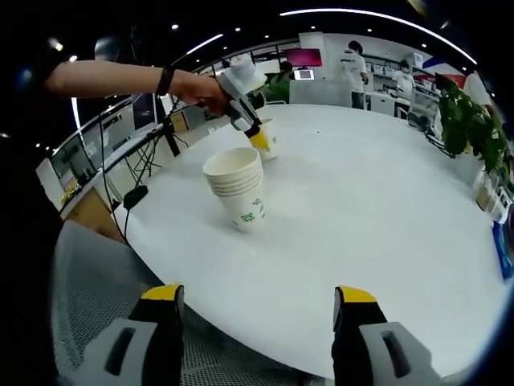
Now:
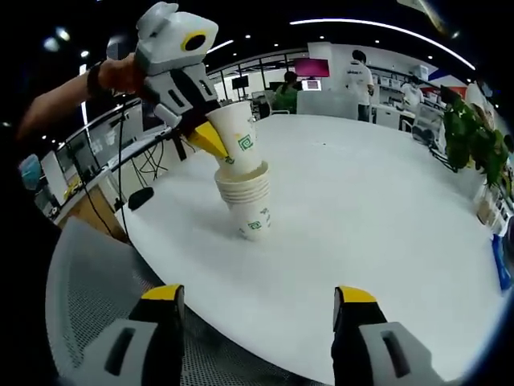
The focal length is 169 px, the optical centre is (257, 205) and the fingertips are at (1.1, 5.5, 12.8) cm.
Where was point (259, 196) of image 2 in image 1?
[249, 187]
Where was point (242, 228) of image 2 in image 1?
[235, 221]
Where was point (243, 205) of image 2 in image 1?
[235, 197]
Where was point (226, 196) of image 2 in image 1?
[217, 189]
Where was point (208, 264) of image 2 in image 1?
[204, 259]
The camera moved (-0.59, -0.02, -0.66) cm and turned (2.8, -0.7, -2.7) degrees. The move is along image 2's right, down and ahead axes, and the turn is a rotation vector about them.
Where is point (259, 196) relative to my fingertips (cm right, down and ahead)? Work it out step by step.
Match in image 1: (249, 187)
Lens distortion: small
Without the rotation = (249, 187) rotated by (-2.8, 0.7, 2.7) degrees = (252, 195)
Parallax in x = 252 - 259 = -7 px, too small to triangulate
Depth: about 21.2 cm
Right of the camera: about 0.1 cm
Down from the camera: about -1.1 cm
From the fingertips = (right, down, depth) - fingertips = (0.1, -1.1, 21.2) - (1.1, 5.5, 12.8) = (-1.0, -6.6, 8.4) cm
Between the fingers? no
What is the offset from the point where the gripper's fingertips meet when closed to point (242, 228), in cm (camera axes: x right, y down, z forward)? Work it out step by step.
Match in image 1: (235, 221)
Lens distortion: small
Without the rotation = (235, 221) rotated by (-2.8, 0.7, 2.7) degrees = (236, 228)
Parallax in x = 236 - 242 = -6 px, too small to triangulate
Depth: about 25.7 cm
Right of the camera: about -2.4 cm
Down from the camera: about 3.6 cm
From the fingertips = (right, down, depth) - fingertips = (-2.4, 3.6, 25.7) - (1.1, 5.5, 12.8) = (-3.5, -1.9, 12.9) cm
Between the fingers? no
